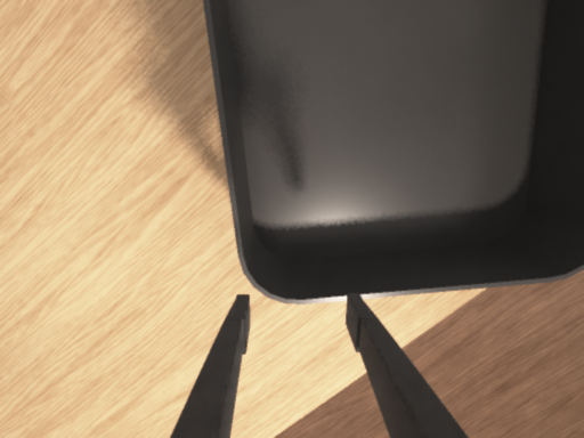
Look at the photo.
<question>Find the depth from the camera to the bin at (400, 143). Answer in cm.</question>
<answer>23.5 centimetres or so.</answer>
